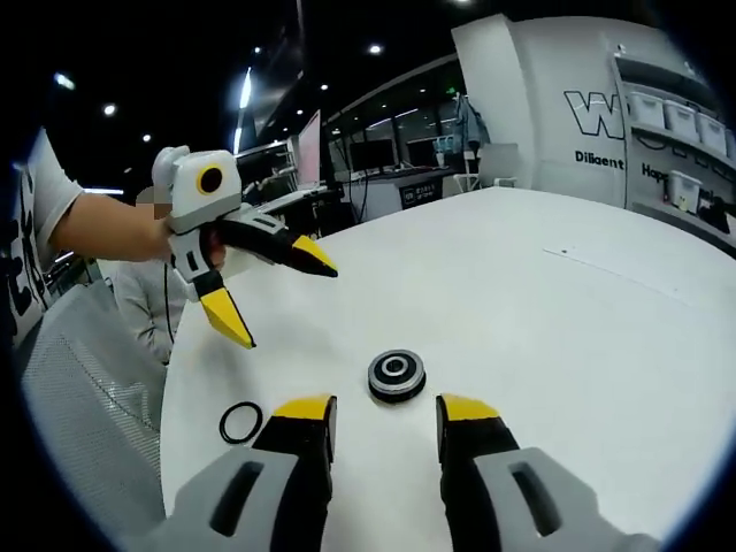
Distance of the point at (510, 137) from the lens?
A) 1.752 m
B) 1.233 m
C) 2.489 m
A) 1.752 m
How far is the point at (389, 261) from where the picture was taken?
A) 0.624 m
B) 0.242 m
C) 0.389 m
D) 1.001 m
C) 0.389 m
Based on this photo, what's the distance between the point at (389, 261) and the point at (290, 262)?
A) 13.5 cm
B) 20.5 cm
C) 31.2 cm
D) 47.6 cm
B) 20.5 cm
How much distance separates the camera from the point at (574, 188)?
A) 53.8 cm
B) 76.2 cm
B) 76.2 cm
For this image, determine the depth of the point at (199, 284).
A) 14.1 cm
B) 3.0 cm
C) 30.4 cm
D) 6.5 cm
A) 14.1 cm
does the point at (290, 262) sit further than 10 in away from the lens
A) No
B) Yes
A) No
